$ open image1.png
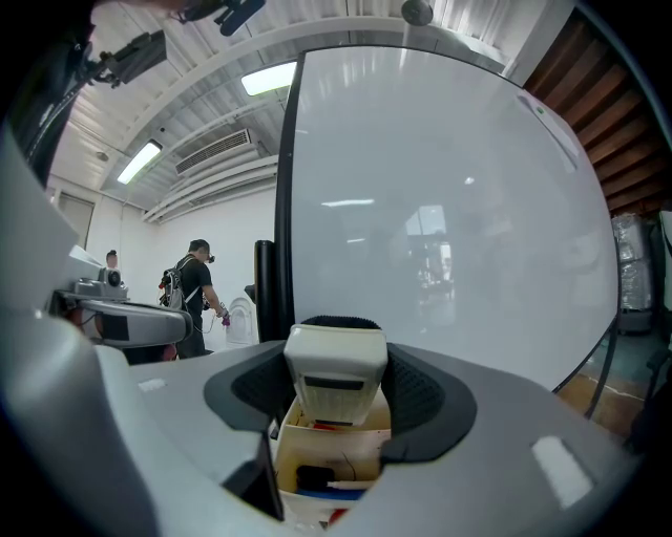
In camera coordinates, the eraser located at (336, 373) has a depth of 0.072 m.
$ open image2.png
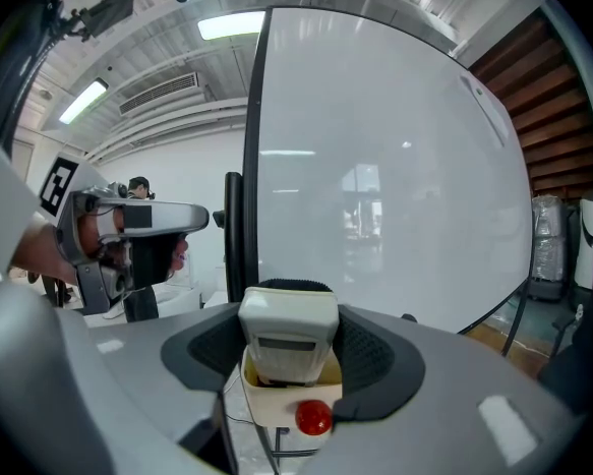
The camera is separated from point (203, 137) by 1.769 m.
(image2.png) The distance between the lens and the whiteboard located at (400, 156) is 0.196 m.
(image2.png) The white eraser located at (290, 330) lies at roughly 0.074 m from the camera.
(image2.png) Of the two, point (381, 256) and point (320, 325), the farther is point (381, 256).
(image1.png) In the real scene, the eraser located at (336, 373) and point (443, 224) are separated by 0.175 m, point to point.
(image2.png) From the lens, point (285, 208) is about 0.186 m away.
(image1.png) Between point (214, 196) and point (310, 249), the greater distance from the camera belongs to point (214, 196).
